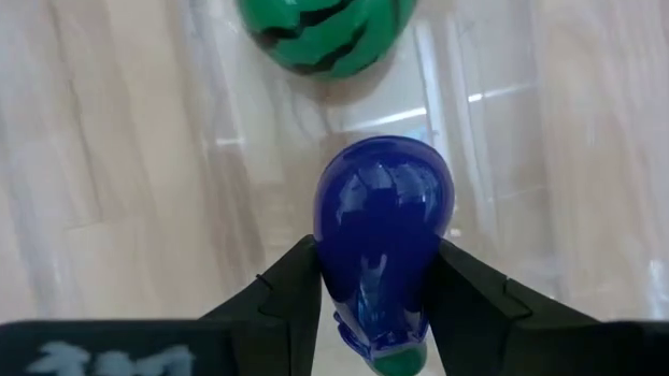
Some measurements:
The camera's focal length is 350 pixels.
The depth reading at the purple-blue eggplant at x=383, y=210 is 8 cm.
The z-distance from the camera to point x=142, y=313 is 17 cm.
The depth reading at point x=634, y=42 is 15 cm.
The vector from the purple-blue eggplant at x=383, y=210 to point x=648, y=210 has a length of 14 cm.
